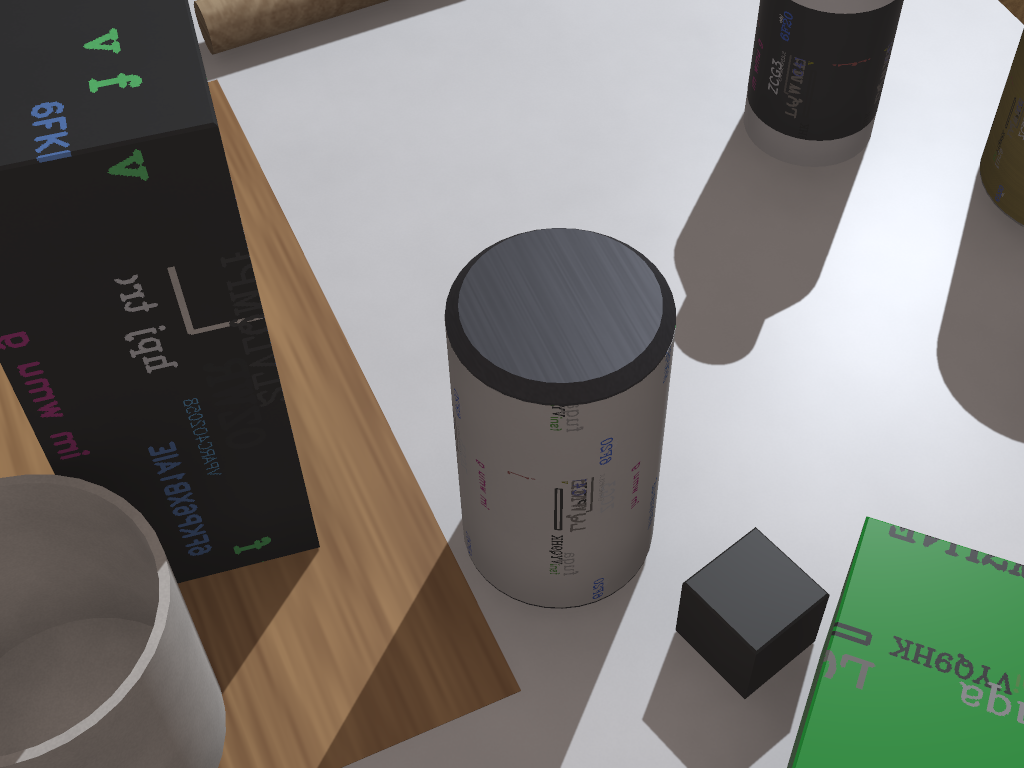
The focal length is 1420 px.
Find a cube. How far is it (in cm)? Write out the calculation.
Position in the image: (750, 612)
Edge pixels: (703, 657), (796, 564)
Apparent size = √((796 − 703)² + (657 − 564)²) = 132 px
Actual size ≈ 4.4 cm
Depth = focal length × actual size / apparent size = 1420 × 4.4 / 132 = 47.3 cm
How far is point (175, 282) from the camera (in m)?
0.376
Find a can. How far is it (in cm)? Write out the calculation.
Position in the image: (559, 411)
Edge pixels: (453, 418), (665, 418)
Apparent size = 665 − 453 = 212 px
Actual size ≈ 6.3 cm
Depth = focal length × actual size / apparent size = 1420 × 6.3 / 212 = 42.2 cm
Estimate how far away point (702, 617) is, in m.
0.449
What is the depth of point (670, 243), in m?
0.581
